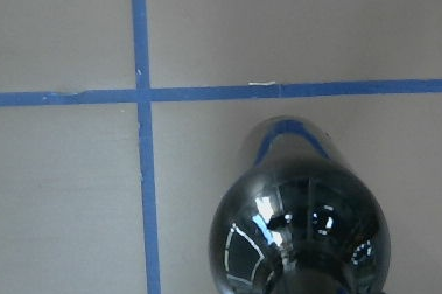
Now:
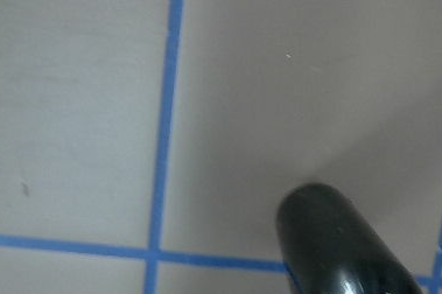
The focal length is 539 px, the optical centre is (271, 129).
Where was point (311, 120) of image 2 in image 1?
hidden
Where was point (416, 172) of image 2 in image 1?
[426, 276]
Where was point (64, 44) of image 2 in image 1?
[42, 205]
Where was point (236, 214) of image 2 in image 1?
out of view
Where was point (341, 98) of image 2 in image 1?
hidden
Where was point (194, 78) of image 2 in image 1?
[176, 217]
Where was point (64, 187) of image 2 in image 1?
out of view
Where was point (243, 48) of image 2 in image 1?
[220, 179]
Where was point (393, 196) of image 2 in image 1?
out of view
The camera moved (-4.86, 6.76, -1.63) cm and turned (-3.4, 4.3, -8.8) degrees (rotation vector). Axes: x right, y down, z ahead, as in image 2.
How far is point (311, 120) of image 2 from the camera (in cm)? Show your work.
Match in image 1: hidden, so can't triangulate
Depth by eye ≈ 42.8 cm
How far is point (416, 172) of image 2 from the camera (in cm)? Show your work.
Match in image 1: (426, 276)
Lens distortion: small
Without the rotation = (426, 276) rotated by (3.4, -4.3, 8.8) degrees = (360, 258)
Disparity in y = 258 − 172 = 86 px
Pixels from centre = 258 − 129 = 129 px
Depth = (focal length × move down − pixels from centre × move ahead) / disparity = (539 × 6.76 − 129 × (-1.63)) / 86 = (3643.64 − (-210.27)) / 86 = 3853.91 / 86 = 44.8 cm
